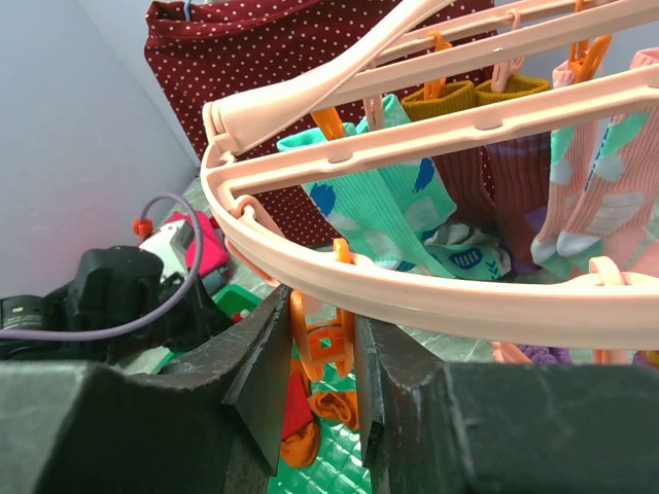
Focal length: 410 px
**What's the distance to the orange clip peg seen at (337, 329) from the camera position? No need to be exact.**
Depth: 140 millimetres.

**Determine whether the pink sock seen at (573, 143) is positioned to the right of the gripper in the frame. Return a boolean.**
True

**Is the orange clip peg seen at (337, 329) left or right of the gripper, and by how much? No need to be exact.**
Just about 5 millimetres right.

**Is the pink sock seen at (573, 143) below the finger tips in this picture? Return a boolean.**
False.

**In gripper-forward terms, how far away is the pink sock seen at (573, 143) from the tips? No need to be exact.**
Around 230 millimetres to go.

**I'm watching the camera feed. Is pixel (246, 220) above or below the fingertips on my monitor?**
Pixel (246, 220) appears above the fingertips in the camera image.

